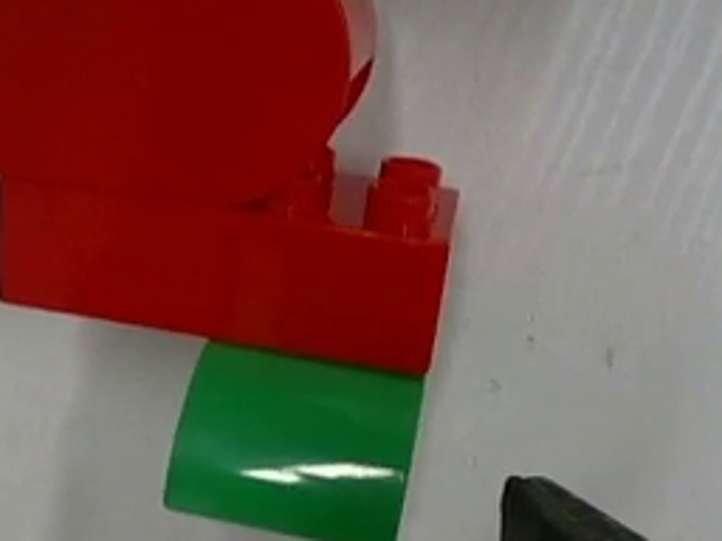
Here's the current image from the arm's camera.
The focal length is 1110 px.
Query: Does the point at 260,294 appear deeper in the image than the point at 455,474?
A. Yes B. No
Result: B
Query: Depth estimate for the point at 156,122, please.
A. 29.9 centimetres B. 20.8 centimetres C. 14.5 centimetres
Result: C
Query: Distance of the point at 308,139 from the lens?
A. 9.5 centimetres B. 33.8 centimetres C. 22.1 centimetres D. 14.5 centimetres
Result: D
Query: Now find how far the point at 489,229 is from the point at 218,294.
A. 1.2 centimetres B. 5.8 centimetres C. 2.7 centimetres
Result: B
